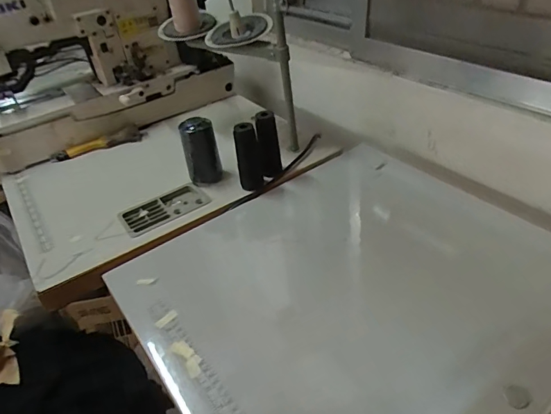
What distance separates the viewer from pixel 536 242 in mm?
892

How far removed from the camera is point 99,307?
3.401ft

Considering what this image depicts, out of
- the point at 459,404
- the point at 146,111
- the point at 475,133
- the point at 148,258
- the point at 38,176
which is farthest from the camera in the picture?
the point at 146,111

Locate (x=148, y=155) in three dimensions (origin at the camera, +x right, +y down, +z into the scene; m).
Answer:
(-0.296, -0.119, 0.994)

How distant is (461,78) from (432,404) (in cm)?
62.6

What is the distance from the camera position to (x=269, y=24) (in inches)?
31.60

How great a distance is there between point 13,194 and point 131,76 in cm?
35.9

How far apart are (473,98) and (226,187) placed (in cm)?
48.3

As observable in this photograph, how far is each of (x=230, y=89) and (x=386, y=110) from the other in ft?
1.411

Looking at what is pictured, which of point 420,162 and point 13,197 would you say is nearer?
point 13,197

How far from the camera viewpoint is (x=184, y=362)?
499 mm

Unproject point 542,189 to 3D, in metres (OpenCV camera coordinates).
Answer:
(0.450, -0.030, 0.721)

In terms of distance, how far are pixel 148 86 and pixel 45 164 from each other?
28.2 centimetres

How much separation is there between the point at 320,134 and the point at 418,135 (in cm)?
20.3

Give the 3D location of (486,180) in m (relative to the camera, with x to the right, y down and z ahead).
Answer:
(0.402, -0.050, 0.815)

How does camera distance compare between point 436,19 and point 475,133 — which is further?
point 436,19

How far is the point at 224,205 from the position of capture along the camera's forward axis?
73.0 cm

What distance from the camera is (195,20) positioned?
3.253ft

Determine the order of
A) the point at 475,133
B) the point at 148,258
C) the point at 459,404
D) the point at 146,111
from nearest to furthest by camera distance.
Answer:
the point at 459,404, the point at 148,258, the point at 475,133, the point at 146,111

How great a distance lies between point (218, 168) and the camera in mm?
823

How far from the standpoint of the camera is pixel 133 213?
2.405 ft

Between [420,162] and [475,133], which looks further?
[420,162]

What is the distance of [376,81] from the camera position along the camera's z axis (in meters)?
0.945
